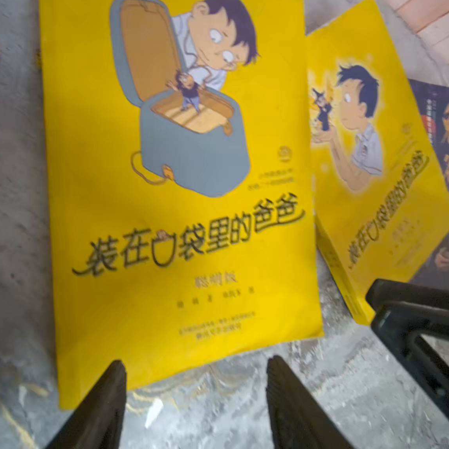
Input: Suppose someone exchanges the positions of the dark portrait book at [448, 106] and the yellow cartoon book at [176, 104]; where would the dark portrait book at [448, 106] sit relative to the yellow cartoon book at [176, 104] in the photo, right or left?
Output: left
Input: Which direction, right or left, in the image should the yellow cartoon book at [176, 104] be carried to place it onto the dark portrait book at [448, 106]?
Output: right
